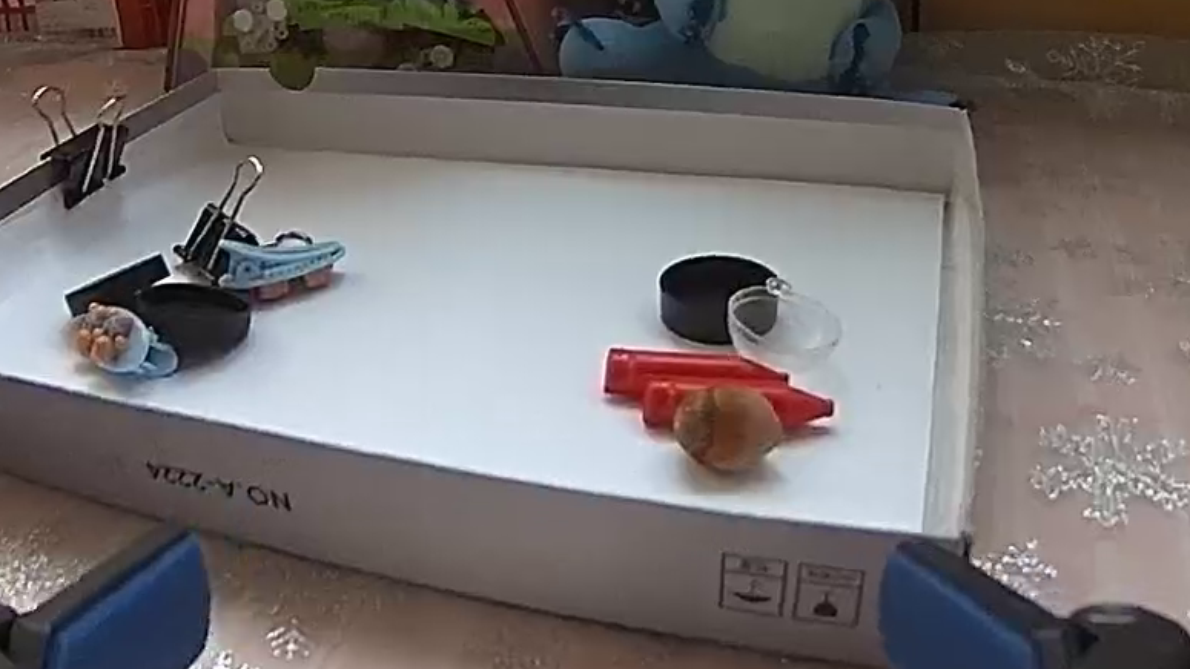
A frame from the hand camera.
[request] Is the brown nut too wide for a parallel gripper with a 46 millimetres stroke?
[reply] No.
[request] To get the brown nut to the black cap @ <711, 295>, which way does it have to go in the frame: down or up?
[reply] Up.
